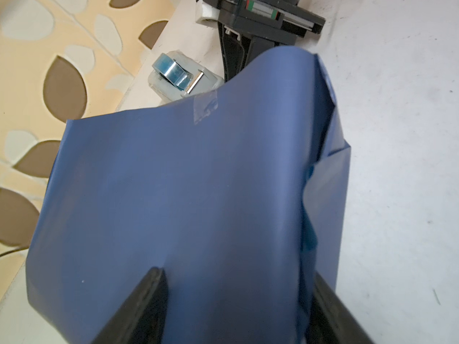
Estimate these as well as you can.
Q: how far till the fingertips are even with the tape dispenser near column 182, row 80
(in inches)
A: about 8 inches
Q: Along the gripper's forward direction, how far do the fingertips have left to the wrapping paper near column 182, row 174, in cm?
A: about 4 centimetres
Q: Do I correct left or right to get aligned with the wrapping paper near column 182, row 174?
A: left
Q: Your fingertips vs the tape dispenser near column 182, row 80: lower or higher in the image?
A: lower
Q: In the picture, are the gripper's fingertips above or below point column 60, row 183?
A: below
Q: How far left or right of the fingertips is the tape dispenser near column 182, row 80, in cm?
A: left 6 centimetres
